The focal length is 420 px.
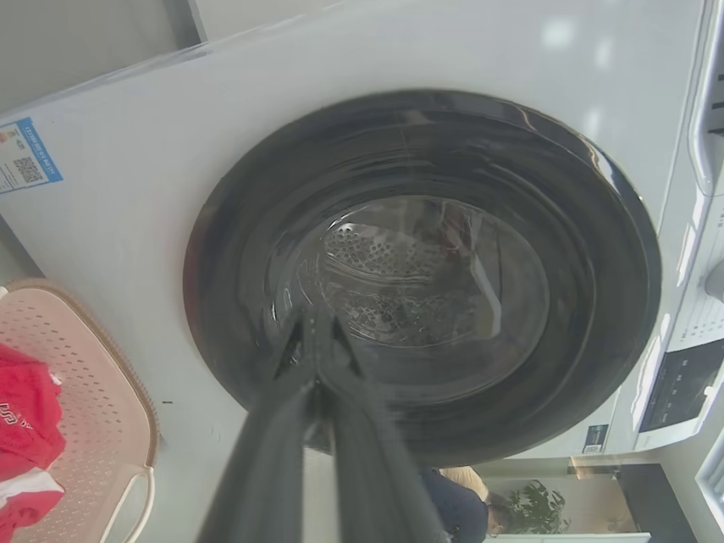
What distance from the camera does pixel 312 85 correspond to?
0.35 metres

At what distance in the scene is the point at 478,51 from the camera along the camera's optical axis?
32.9 cm

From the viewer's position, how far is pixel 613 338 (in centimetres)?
41.2

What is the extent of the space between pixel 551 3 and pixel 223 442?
2.305ft

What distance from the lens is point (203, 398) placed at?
1.988 feet

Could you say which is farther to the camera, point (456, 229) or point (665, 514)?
point (665, 514)

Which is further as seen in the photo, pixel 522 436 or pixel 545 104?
pixel 522 436

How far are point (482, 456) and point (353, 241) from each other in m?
0.30

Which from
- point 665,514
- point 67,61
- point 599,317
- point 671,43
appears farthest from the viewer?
point 665,514

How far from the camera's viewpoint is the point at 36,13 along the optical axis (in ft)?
1.82

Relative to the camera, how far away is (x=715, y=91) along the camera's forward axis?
336 mm

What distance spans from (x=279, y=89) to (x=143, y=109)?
0.13 m

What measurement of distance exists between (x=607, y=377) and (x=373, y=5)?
0.41m

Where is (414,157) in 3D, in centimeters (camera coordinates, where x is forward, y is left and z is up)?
(35.4, -4.3, 9.5)

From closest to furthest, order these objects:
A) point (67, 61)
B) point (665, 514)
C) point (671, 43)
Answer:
1. point (671, 43)
2. point (67, 61)
3. point (665, 514)

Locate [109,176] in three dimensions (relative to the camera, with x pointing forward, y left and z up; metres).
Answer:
(0.410, 0.262, 0.099)

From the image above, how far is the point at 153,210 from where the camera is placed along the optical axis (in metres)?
0.43

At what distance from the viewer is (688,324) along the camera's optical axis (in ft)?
1.52

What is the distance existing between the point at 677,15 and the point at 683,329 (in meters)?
0.32

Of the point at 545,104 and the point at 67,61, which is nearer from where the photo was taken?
the point at 545,104

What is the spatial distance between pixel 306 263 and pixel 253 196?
0.11 metres

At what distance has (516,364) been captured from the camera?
19.25 inches

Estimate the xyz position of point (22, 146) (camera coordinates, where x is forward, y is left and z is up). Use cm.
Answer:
(39.8, 35.4, 13.2)
